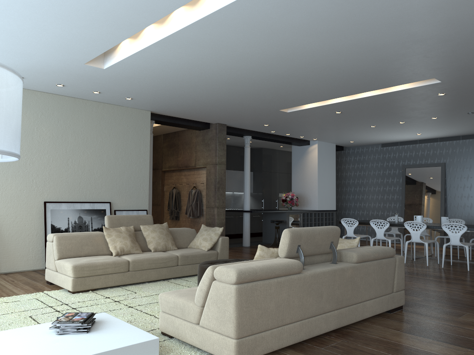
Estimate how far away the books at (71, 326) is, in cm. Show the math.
Edges: (52, 326), (94, 318)
Actual span ~ 33.4 cm
Span in the image = sqrt((94 - 52)**2 + (326 - 318)**2) = 43 px
Focal length ~ 410 px
Distance = focal length * actual span / span in the image = 410 * 33.4 / 43 = 318.5 cm
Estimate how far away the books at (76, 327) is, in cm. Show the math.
Edges: (52, 326), (95, 318)
Actual span ~ 34.2 cm
Span in the image = sqrt((95 - 52)**2 + (326 - 318)**2) = 44 px
Distance = focal length * actual span / span in the image = 410 * 34.2 / 44 = 318.7 cm
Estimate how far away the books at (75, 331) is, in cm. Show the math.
Edges: (56, 331), (89, 330)
Actual span ~ 25.8 cm
Span in the image = sqrt((89 - 56)**2 + (331 - 330)**2) = 33 px
Distance = focal length * actual span / span in the image = 410 * 25.8 / 33 = 320.5 cm
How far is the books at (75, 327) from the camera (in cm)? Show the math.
Edges: (49, 329), (95, 321)
Actual span ~ 36.0 cm
Span in the image = sqrt((95 - 49)**2 + (329 - 321)**2) = 47 px
Distance = focal length * actual span / span in the image = 410 * 36.0 / 47 = 314.0 cm
